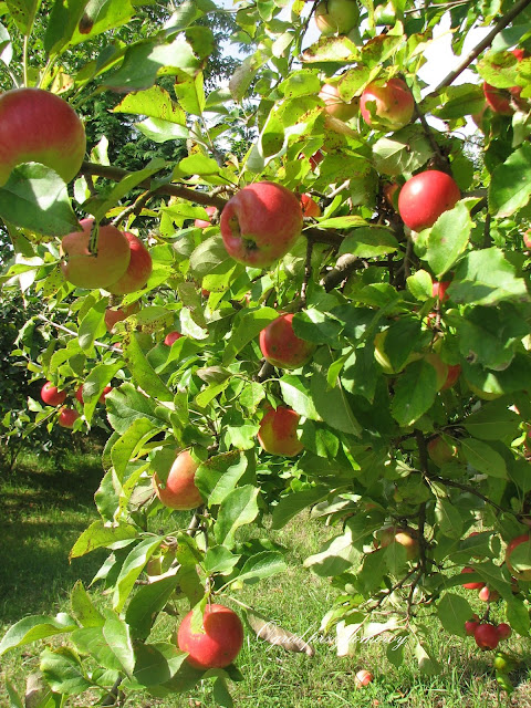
<question>The ripe apple seen at <261, 224> — how wide is it in reality? Roughly is fine.</question>
<answer>3 in</answer>
<question>what is distance between the green leaf seen at <101, 537> and the ripe apple seen at <261, 224>
Roughly is fine.</question>
<answer>13 in</answer>
